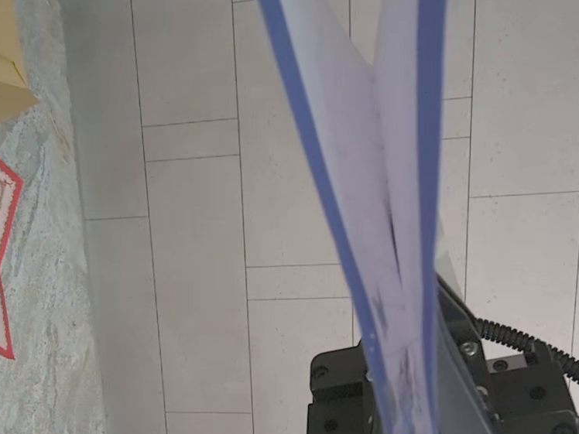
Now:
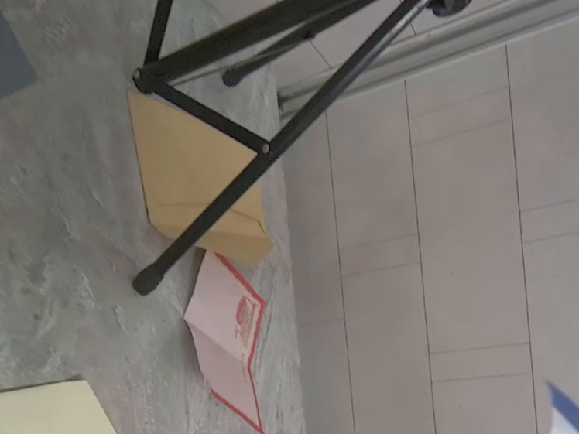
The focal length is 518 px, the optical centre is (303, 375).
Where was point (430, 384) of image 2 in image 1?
[246, 302]
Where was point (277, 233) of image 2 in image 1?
[48, 87]
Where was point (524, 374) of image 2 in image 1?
[345, 297]
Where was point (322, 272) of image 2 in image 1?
[120, 154]
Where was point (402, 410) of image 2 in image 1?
[214, 330]
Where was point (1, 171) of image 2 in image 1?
out of view
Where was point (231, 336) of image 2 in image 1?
out of view
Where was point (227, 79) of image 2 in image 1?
out of view
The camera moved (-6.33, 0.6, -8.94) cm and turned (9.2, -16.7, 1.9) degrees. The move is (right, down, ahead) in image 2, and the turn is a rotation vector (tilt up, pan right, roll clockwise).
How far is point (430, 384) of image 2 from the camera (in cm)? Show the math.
In image 1: (246, 302)
Lens distortion: small
With the camera's turn undone = (246, 302) rotated by (-9.2, 16.7, -1.9) degrees = (397, 385)
Parallax in x = 397 - 430 = -33 px
Pixels from centre = 397 - 303 = 94 px
Depth = (focal length * move right - pixels from centre * move ahead) / parallax = (518 * (-6.33) - 94 * (-8.94)) / (-33) = (-3278.94 - (-840.36)) / (-33) = -2438.58 / (-33) = 73.9 cm
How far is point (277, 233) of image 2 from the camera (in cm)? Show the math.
In image 1: (48, 87)
Lens distortion: small, but non-square pixels can throw off triangulation
Depth ≈ 68.9 cm
